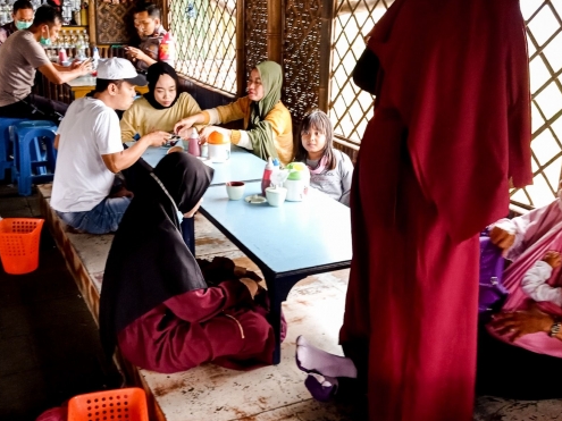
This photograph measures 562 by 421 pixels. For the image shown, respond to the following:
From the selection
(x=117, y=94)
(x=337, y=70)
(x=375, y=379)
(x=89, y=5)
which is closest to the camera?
(x=375, y=379)

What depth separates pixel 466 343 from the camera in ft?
7.35

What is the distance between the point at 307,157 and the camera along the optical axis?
4341mm

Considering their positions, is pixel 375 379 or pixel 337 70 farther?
pixel 337 70

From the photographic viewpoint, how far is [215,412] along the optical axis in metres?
2.59

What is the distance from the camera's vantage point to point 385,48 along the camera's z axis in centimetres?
202

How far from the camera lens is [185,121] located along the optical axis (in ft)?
15.8

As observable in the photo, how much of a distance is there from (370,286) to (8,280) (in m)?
3.00

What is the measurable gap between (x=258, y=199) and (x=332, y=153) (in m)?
0.97

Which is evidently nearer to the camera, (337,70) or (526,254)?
(526,254)

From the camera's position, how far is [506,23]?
73.0 inches

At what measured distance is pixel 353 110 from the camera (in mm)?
4812

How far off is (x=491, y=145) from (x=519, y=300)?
1.04 metres

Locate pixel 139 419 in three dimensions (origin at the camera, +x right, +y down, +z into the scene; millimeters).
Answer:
(-573, 843, 2523)

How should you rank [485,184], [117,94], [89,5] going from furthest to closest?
1. [89,5]
2. [117,94]
3. [485,184]

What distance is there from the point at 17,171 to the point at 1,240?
6.91ft

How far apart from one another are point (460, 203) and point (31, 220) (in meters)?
3.40

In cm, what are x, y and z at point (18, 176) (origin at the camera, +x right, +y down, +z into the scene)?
(-255, -33, 605)

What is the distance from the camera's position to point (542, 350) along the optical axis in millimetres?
2565

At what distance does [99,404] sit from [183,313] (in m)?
0.48

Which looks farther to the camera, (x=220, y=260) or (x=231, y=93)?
(x=231, y=93)

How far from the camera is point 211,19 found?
727 centimetres

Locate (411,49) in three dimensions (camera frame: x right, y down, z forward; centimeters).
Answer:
(39, -49, 193)
